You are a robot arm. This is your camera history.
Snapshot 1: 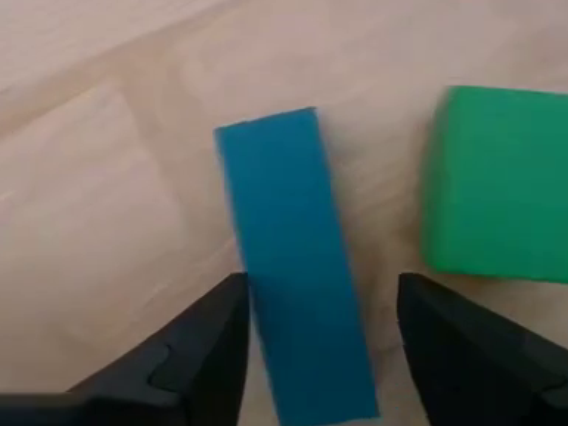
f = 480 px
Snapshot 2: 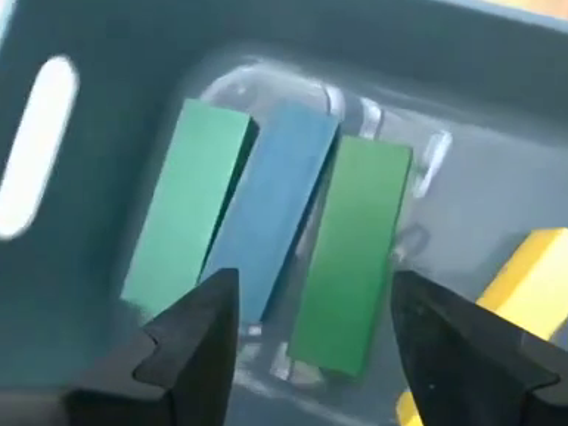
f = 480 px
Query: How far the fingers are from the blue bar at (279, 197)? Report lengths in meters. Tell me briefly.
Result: Close to 0.062 m.
